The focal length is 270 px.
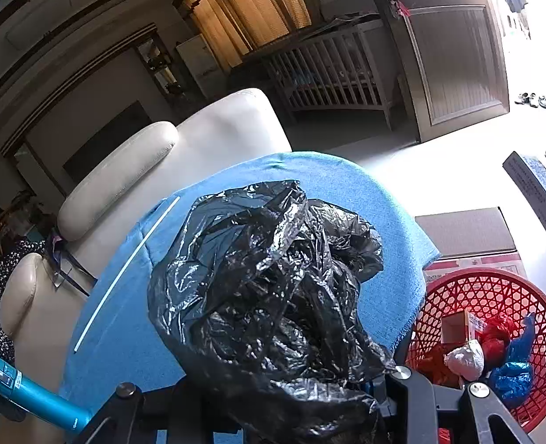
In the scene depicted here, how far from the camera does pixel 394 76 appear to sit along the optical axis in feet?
5.25

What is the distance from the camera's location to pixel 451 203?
109.6cm

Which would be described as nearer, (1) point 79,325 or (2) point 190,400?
(2) point 190,400

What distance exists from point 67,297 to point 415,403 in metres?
1.03

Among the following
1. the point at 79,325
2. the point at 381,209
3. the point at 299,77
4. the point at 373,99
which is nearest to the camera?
the point at 381,209

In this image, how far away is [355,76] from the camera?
5.664ft

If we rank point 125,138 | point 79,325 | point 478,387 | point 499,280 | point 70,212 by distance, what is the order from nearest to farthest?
point 478,387 < point 499,280 < point 79,325 < point 70,212 < point 125,138

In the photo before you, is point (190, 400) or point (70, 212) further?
point (70, 212)

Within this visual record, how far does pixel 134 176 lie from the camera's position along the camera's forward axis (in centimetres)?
76.5

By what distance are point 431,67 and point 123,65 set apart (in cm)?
435.5

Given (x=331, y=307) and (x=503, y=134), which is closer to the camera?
(x=331, y=307)

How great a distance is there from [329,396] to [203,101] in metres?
4.93

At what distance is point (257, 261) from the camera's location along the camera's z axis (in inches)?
2.94

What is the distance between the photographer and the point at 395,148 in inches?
63.70

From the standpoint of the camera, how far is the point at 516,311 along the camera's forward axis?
251mm

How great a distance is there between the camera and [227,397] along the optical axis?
6.0cm

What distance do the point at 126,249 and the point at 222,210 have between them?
0.79m

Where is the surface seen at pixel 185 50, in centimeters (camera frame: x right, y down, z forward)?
(-148.2, -281.4, 362.6)

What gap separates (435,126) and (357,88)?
657 mm

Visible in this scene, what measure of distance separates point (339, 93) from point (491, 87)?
4.004 feet

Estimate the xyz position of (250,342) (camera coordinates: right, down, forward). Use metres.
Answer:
(-0.006, 0.031, 0.064)

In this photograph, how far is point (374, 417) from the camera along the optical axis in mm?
57

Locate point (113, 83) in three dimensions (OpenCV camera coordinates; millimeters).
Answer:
(-2616, -2298, 3418)
